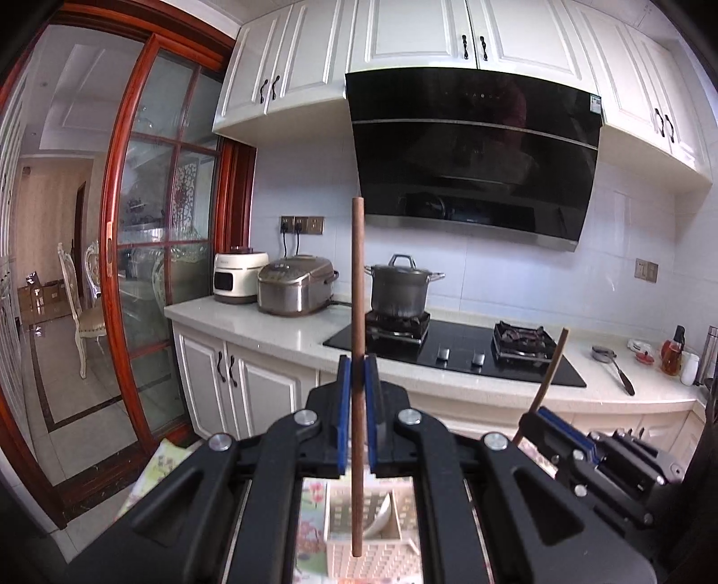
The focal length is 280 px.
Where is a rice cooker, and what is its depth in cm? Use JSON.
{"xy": [295, 287], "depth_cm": 101.0}
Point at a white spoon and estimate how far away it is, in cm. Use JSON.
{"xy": [379, 516], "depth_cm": 23.3}
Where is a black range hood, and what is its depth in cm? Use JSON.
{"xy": [471, 157], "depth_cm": 81.3}
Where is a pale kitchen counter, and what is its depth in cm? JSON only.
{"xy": [269, 323], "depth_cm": 95.1}
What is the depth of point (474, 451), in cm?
6.2
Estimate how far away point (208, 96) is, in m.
1.063
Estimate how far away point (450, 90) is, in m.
0.681
